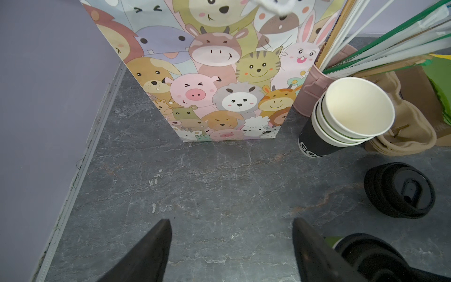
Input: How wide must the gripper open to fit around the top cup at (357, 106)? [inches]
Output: 4 inches.
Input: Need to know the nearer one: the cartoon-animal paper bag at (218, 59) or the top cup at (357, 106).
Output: The cartoon-animal paper bag.
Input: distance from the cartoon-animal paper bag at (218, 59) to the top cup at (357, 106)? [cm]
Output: 22 centimetres.
